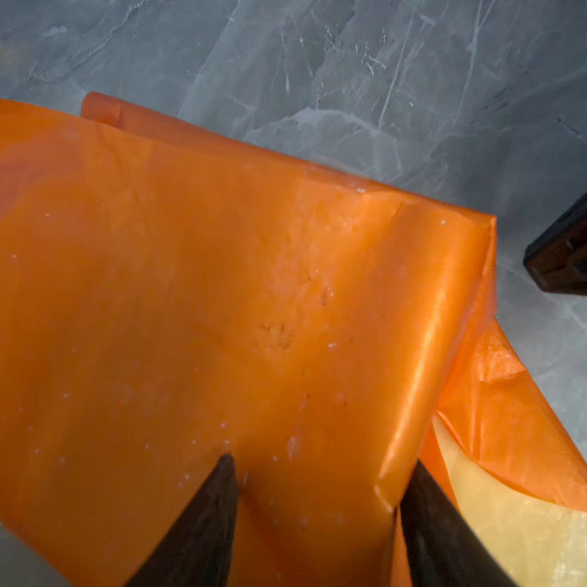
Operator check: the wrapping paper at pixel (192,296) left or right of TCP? Left
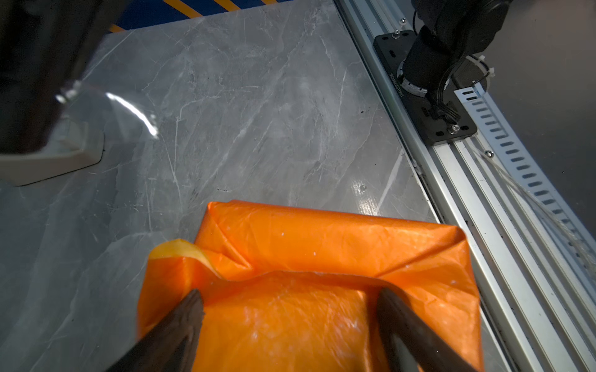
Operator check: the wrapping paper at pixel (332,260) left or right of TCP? Right
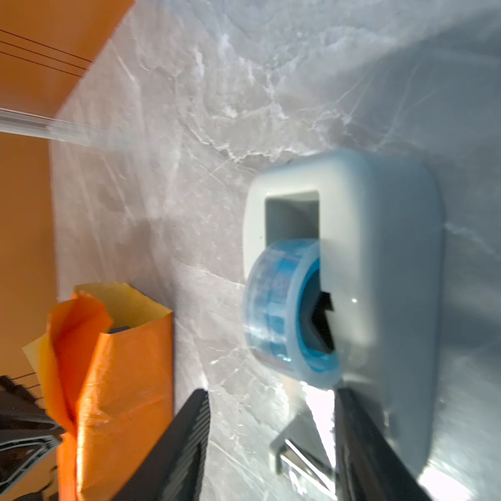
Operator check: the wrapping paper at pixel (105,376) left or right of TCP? Left
